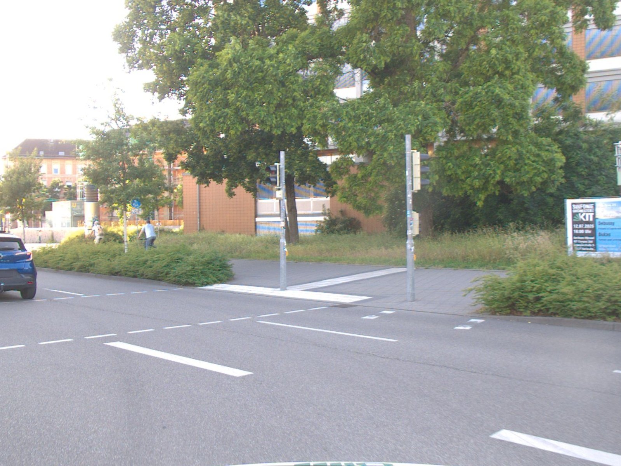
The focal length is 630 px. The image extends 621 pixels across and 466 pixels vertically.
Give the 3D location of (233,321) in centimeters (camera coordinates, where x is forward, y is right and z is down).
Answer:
(1118, -137, 150)

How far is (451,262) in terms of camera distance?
800 inches

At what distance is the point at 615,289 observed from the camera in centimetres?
1038

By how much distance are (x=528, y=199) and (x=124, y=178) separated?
666 inches

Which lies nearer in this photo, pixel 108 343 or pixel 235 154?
pixel 108 343

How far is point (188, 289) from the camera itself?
1789cm

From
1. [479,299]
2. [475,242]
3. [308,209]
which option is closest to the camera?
[479,299]

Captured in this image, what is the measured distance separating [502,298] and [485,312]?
0.42m

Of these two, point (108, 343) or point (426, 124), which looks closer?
point (108, 343)

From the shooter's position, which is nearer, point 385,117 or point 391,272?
point 391,272

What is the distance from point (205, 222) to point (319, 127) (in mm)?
24630

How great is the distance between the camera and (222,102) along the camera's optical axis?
866 inches

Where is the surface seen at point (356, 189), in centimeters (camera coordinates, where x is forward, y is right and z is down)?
(2328, 171, -153)

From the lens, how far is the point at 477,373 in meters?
6.98

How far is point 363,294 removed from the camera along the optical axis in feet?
49.4

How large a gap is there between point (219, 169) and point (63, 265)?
841cm

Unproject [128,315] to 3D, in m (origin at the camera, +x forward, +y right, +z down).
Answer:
(12.06, -3.51, 1.52)

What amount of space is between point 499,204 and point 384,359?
24.1m

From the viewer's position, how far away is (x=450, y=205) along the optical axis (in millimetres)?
35270

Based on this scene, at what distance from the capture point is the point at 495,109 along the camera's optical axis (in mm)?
21585

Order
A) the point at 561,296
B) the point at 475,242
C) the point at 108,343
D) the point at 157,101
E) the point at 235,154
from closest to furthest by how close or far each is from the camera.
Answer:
the point at 108,343
the point at 561,296
the point at 475,242
the point at 235,154
the point at 157,101

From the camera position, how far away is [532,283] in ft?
36.3

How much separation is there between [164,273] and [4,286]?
580 cm
